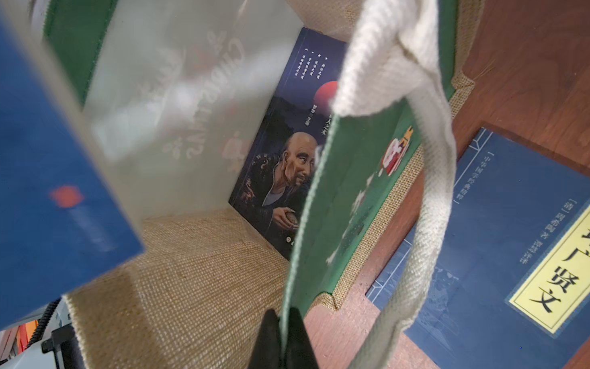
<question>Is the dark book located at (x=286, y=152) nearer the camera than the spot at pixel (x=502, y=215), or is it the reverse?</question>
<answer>the spot at pixel (x=502, y=215)</answer>
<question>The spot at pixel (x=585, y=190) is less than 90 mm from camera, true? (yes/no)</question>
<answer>no</answer>
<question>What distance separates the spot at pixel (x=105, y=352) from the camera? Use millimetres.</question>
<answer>123 mm</answer>
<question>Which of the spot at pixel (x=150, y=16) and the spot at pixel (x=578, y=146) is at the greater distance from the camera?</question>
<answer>the spot at pixel (x=578, y=146)</answer>
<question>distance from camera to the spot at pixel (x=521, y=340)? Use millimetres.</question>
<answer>230 mm</answer>
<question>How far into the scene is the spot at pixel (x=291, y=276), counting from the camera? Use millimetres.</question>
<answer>87 mm</answer>
